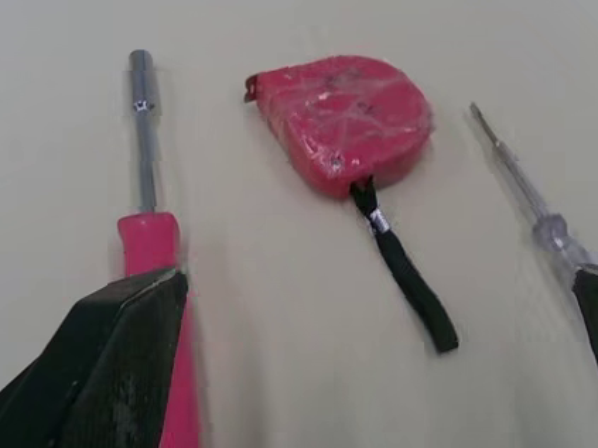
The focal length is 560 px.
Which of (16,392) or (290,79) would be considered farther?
(290,79)

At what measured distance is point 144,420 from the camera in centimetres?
7.8

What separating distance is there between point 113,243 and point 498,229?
13.6 centimetres

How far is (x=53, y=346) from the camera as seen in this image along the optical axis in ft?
0.224

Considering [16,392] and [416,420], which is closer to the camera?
[16,392]

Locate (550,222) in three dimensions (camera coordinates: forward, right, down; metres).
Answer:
(0.194, 0.091, 0.000)

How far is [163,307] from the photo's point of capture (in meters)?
0.088

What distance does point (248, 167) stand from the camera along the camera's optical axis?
8.44 inches

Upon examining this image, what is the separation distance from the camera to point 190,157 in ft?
0.703

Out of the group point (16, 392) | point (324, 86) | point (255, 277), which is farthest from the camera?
point (324, 86)

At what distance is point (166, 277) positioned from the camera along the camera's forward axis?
91mm

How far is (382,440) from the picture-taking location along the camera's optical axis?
157 mm

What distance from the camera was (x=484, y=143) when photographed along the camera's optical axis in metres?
0.227

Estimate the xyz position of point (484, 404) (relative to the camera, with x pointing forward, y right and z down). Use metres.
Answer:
(0.164, 0.056, 0.055)

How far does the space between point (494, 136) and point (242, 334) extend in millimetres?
133

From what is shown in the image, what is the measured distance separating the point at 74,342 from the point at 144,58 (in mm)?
190

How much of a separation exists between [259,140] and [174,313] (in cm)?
13.8

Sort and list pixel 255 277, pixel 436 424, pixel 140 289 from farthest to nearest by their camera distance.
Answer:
pixel 255 277
pixel 436 424
pixel 140 289

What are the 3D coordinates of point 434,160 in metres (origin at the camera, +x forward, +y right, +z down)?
(0.222, 0.055, -0.026)

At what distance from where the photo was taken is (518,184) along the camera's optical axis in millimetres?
214

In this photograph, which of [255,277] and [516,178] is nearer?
[255,277]

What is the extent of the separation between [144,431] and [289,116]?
14.5 centimetres
